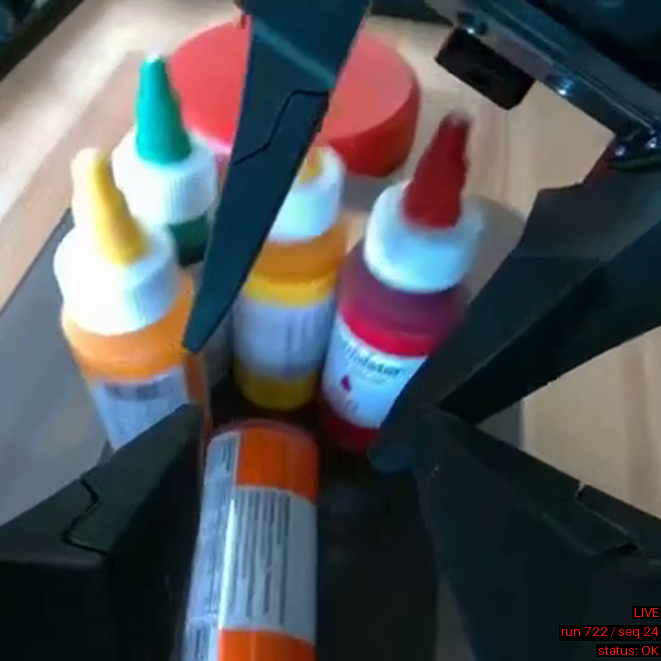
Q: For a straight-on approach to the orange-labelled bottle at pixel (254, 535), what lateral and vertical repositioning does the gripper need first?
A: Left by 1.4 cm, then down by 4.8 cm
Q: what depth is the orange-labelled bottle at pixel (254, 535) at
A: 15.7 cm
